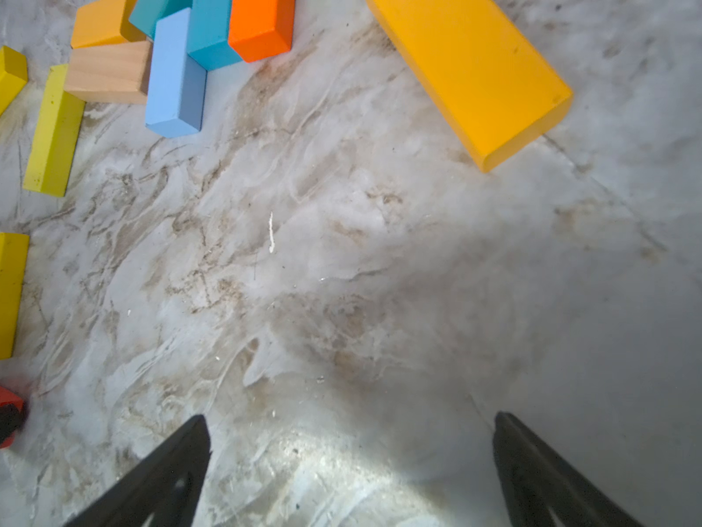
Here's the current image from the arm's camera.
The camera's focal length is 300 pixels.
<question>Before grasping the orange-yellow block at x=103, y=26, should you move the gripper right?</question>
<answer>Nope.</answer>
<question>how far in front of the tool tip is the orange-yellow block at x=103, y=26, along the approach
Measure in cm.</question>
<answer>17.7</answer>
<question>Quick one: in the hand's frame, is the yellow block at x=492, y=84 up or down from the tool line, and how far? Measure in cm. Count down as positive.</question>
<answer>-9.3</answer>
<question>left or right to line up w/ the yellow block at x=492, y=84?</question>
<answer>right</answer>
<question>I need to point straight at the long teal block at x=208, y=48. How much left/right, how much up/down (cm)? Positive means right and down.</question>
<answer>(-7.8, -11.2)</answer>
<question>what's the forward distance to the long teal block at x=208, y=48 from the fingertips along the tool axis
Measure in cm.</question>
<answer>12.3</answer>
